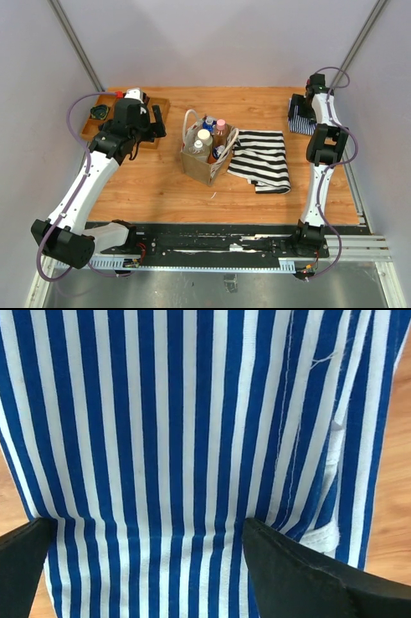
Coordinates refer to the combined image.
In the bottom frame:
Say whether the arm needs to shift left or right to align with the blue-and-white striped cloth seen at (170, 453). right
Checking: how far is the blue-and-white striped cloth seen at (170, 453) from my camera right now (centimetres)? 13.0 cm
